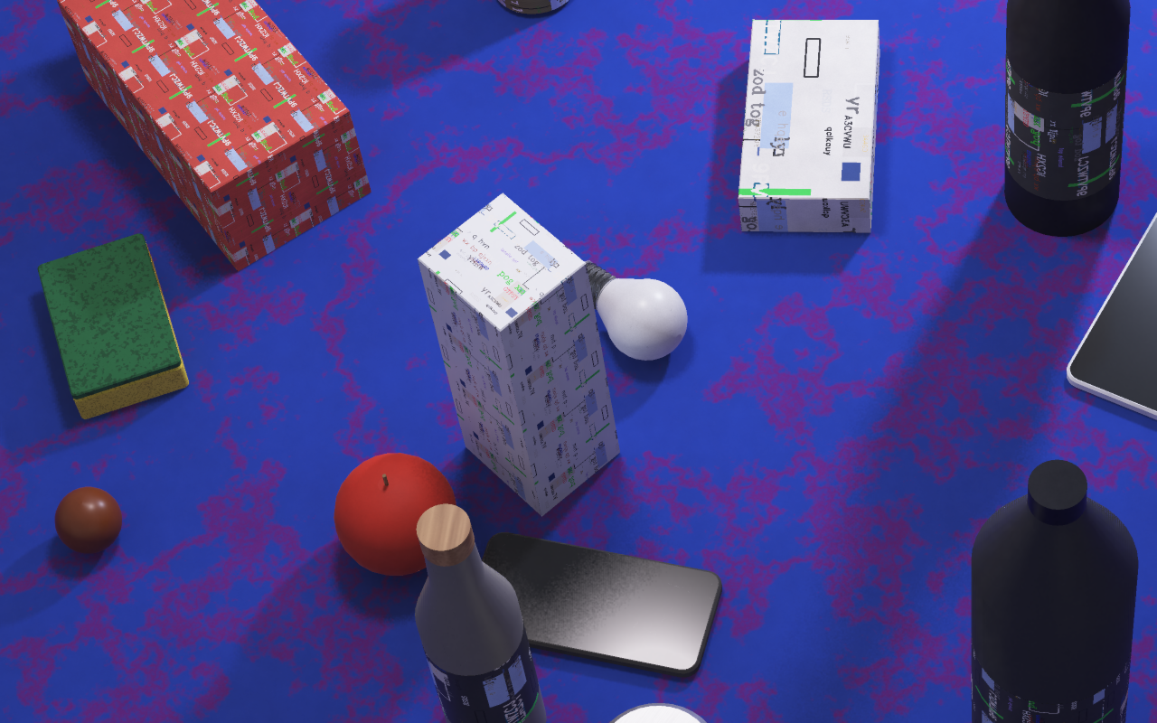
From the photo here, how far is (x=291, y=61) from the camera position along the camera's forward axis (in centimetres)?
207.2

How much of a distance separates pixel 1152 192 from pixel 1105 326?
0.393 ft

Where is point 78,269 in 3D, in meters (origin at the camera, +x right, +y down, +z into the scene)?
(-0.337, -0.062, 2.067)

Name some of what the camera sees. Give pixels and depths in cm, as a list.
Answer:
- ball [88,520]: 194.4 cm

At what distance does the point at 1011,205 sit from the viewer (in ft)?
6.698

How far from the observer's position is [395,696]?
1893 millimetres

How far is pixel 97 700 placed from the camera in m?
1.914

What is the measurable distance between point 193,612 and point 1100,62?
2.174 ft

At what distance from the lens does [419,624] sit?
175.4 cm

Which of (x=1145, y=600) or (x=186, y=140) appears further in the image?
(x=186, y=140)

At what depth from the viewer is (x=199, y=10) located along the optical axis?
2.107 m

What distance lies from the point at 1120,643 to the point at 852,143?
51.2cm

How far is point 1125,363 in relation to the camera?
77.26 inches

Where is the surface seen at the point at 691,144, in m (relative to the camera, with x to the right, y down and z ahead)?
(0.077, -0.149, 2.111)

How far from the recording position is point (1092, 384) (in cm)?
195.6

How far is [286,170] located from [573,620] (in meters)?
0.375

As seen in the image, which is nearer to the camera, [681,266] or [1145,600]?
[1145,600]
